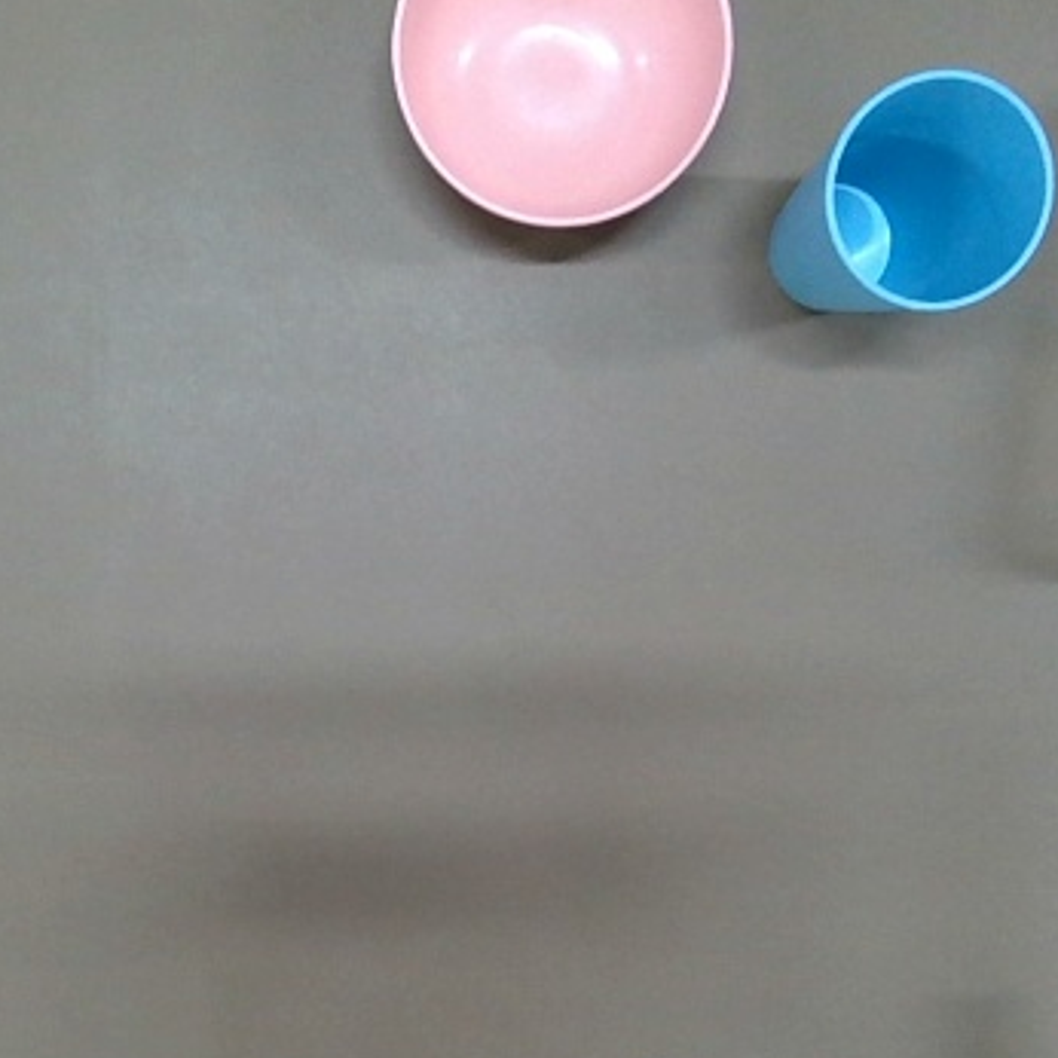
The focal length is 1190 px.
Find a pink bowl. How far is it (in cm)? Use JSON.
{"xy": [561, 47], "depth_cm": 50.5}
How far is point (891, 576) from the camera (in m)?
0.555
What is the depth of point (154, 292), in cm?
53.3
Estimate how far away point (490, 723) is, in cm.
56.4
